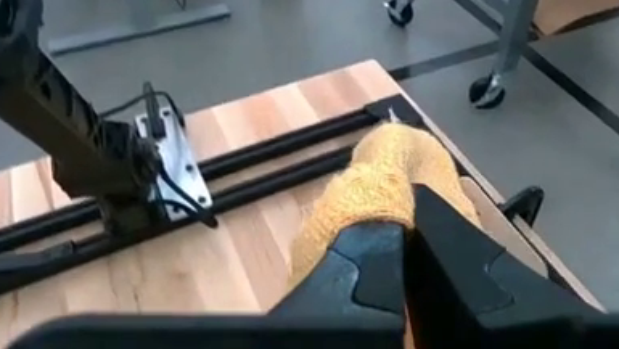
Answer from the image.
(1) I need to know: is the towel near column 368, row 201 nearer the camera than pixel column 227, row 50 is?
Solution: Yes.
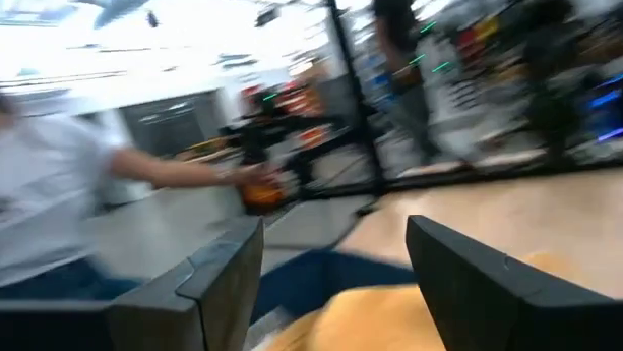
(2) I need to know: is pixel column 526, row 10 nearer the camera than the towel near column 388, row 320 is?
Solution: No.
